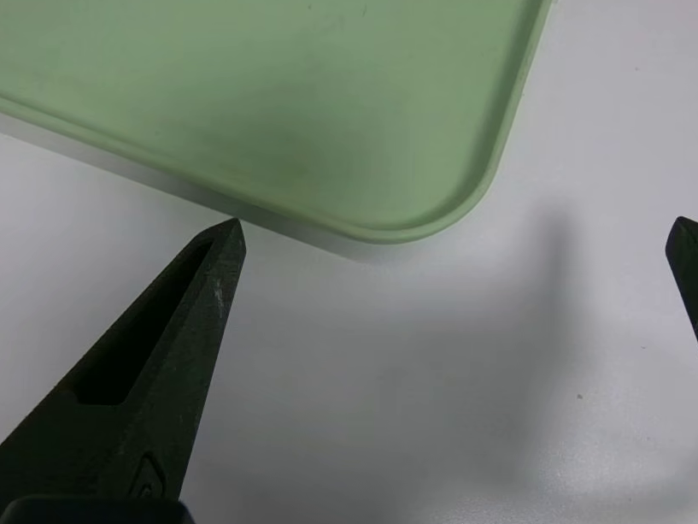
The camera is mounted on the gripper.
<question>dist the surface at 681,358 to the surface at 333,379? A rough figure will do.</question>
<answer>Around 4 inches, point to point.</answer>
<question>dist the surface at 560,425 to the surface at 621,177? A rough figure will do.</question>
<answer>Around 3 inches, point to point.</answer>
<question>dist the surface at 576,80 to the surface at 48,339? A rough figure will do.</question>
<answer>Around 7 inches, point to point.</answer>
<question>depth of the surface at 483,138
A rough figure will do.</question>
<answer>I'd estimate 7 inches.</answer>
<question>The surface at 621,177 is how far from the camera? A rough figure will do.</question>
<answer>The surface at 621,177 sits about 7 inches away.</answer>
<question>Camera-to-surface at 560,425 range? A rough figure will do.</question>
<answer>That's 6 inches.</answer>
